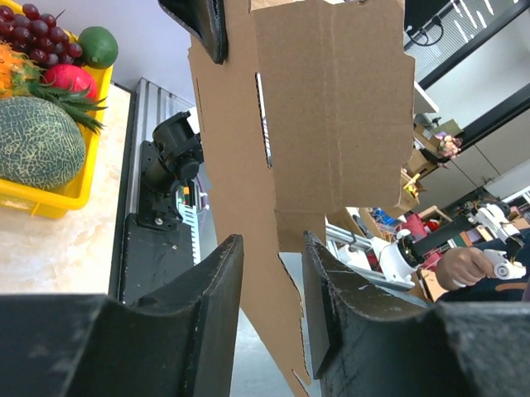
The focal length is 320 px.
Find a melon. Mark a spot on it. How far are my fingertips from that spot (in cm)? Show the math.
Where the fingertips would meet: pixel (271, 240), depth ≈ 14.9 cm
Melon: pixel (36, 145), depth ≈ 36.1 cm
Ahead = object depth − fingertip depth = 36.1 − 14.9 = 21.2 cm
Right of the fingertips ≈ -26.3 cm
Down from the fingertips ≈ -7.9 cm
Total distance = √(ahead² + right² + down²) = √(21.2² + (-26.3)² + (-7.9)²) = 34.7 cm
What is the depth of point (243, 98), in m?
0.148
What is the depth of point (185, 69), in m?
0.769
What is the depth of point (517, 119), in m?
3.716
